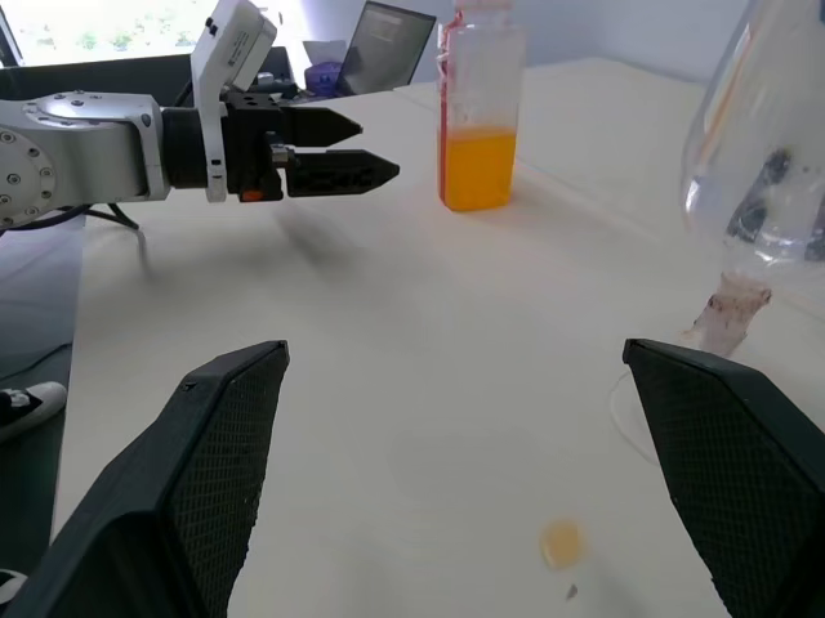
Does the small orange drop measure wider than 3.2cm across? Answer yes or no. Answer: No.
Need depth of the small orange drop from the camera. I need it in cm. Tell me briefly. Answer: Around 18.9cm.
